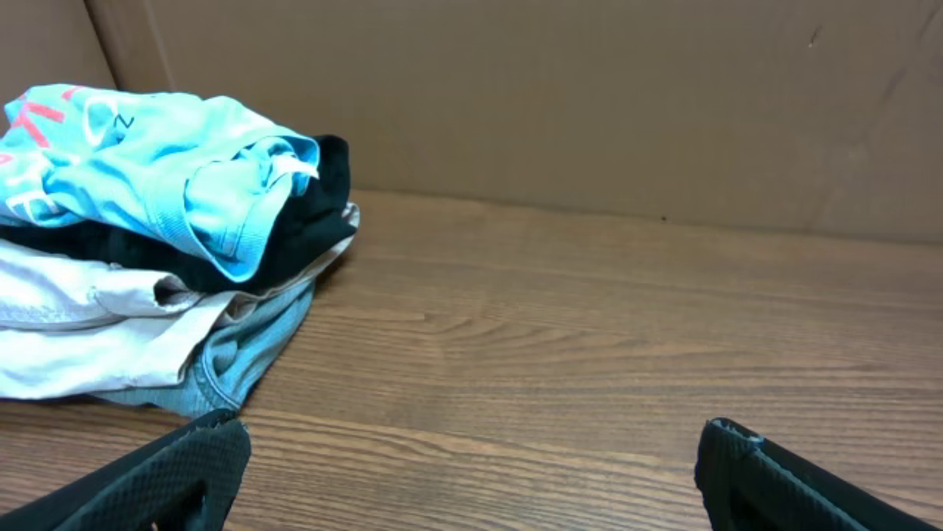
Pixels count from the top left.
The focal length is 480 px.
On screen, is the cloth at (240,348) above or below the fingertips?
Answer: In the 2D image, the cloth at (240,348) is above the fingertips.
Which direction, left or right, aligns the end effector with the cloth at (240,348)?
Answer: Pretty sure it's left.
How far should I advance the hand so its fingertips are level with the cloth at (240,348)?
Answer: 19.0cm along the approach axis.
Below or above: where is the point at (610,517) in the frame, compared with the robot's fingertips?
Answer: The point at (610,517) appears below the robot's fingertips in the frame.
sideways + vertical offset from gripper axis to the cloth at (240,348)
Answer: Go 15.4cm left and 11.7cm down.
